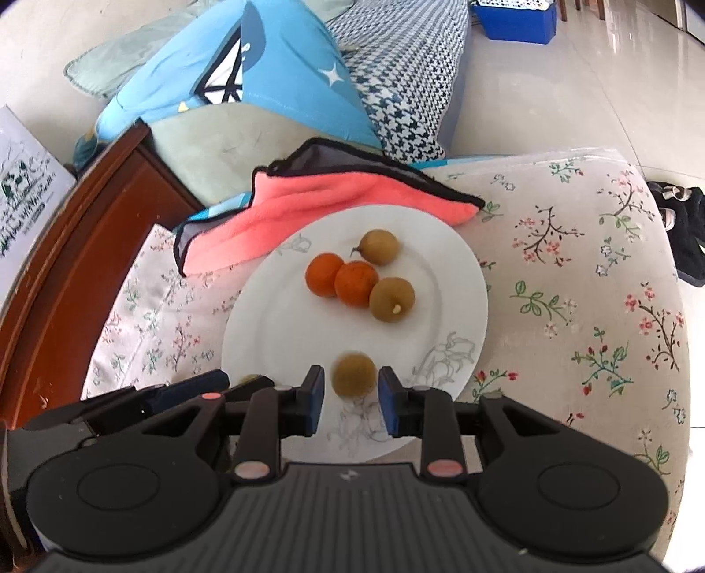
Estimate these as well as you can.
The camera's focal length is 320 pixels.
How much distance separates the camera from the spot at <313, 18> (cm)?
22.7

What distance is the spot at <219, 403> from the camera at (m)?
0.087

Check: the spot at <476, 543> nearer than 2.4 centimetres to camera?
No.

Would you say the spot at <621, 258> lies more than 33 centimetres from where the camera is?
No.

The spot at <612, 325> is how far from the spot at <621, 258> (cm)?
5.4

